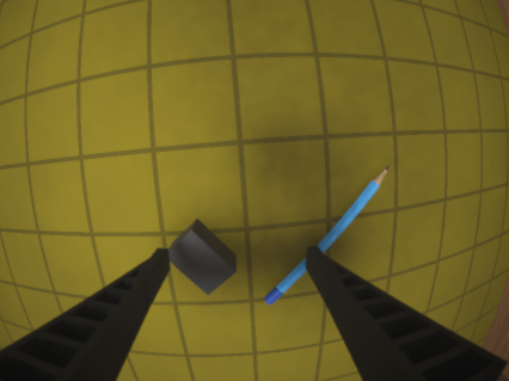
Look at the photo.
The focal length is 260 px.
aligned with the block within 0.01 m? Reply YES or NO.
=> NO
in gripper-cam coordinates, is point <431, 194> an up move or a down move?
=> Up
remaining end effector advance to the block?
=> 0.022 m
